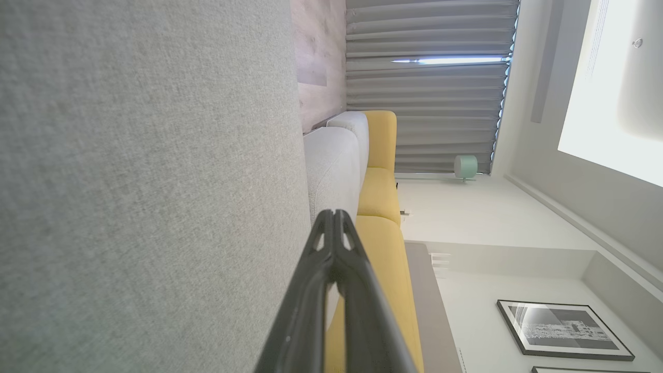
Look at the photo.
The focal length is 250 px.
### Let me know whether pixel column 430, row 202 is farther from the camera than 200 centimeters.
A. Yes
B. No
A

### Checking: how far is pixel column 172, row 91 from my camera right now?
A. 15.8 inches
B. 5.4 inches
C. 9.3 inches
B

